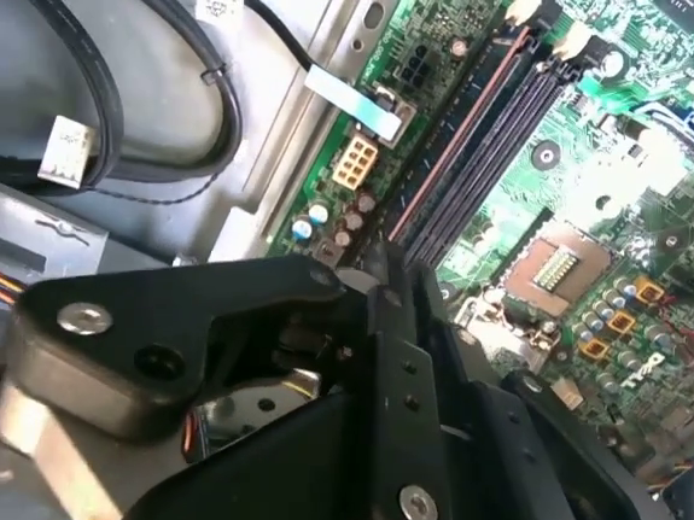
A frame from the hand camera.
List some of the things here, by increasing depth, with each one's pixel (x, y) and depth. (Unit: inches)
- black RAM slot: [503, 62], 5.7 in
- black cable: [304, 59], 6.5 in
- black RAM slot: [444, 221], 7.9 in

